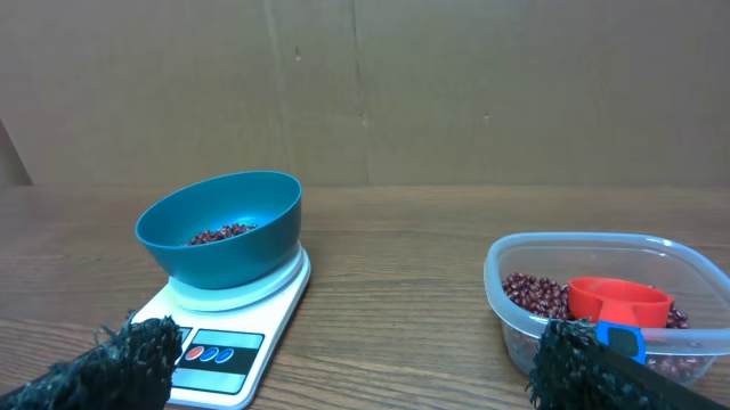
- Is the gripper going to be short of the bowl seen at (254, 197) even after moving 60 cm in the direction it points?
1: No 2: Yes
- 1
- how far sideways is the red scoop from the tool tip
1: 18 cm to the right 2: 18 cm to the left
- 1
- If the hand keeps moving straight where it points, how far until the fingertips are level with the red scoop?
1: 25 cm 2: 13 cm
- 2
- For alignment with the bowl seen at (254, 197), what lateral step should the arm take?
1: 14 cm to the right 2: 14 cm to the left
- 2
